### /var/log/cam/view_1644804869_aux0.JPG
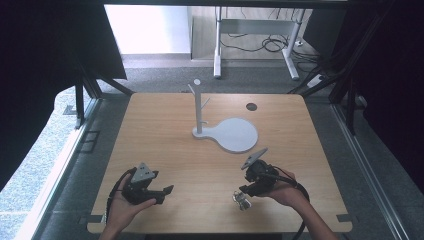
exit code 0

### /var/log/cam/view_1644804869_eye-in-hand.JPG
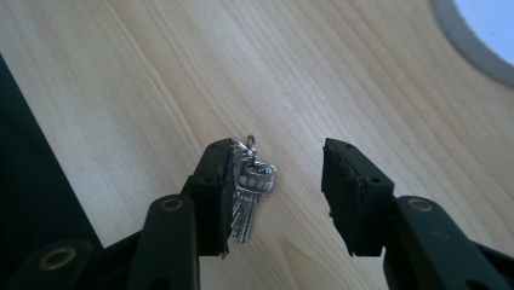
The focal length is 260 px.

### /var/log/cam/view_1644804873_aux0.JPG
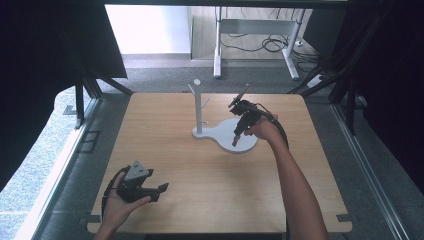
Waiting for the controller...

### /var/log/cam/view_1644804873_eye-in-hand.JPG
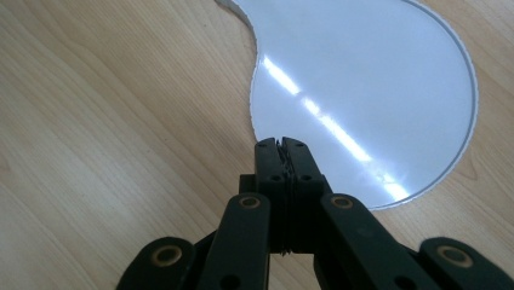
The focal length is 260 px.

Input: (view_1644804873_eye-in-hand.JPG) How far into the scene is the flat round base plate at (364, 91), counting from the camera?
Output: around 20 cm
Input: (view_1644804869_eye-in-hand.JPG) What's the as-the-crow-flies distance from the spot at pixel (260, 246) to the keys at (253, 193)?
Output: around 3 cm
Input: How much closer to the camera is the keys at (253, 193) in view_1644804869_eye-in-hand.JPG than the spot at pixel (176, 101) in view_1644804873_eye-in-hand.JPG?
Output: 6 cm
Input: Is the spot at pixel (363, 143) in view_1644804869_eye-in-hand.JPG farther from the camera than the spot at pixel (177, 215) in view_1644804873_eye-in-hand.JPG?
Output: no
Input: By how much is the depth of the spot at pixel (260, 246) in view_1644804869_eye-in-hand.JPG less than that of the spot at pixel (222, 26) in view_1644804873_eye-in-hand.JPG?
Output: 5 cm
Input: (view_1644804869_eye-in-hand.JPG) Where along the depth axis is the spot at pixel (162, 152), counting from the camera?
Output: around 18 cm
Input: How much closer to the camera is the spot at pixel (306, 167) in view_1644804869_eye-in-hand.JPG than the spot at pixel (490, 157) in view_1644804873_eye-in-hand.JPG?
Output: 3 cm
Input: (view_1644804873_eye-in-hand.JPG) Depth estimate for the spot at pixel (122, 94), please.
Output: around 23 cm
